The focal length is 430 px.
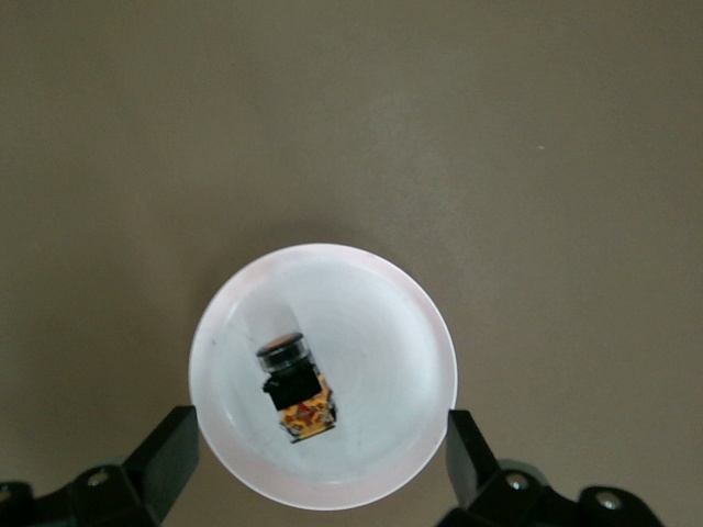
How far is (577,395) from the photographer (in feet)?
0.99

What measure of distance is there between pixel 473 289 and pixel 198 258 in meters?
0.20

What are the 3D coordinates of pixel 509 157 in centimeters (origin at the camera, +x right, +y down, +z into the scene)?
(11.0, -7.7, 30.2)

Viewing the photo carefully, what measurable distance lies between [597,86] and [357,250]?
0.21 meters

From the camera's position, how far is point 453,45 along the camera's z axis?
0.990 ft

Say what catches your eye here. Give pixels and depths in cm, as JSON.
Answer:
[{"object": "plate", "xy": [374, 320], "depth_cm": 30.4}]

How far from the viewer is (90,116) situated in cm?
31.5

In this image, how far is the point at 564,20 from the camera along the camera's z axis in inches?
11.72

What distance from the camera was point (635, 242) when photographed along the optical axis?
0.980 feet

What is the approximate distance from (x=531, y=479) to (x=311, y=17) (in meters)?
0.32

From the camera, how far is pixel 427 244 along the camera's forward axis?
0.31 meters

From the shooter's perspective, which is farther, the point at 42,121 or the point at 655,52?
the point at 42,121

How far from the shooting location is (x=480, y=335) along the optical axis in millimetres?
305

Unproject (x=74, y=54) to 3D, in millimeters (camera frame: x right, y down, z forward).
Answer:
(-209, -158, 315)

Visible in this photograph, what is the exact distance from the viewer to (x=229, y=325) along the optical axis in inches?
12.11

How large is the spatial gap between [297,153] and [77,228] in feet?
0.58
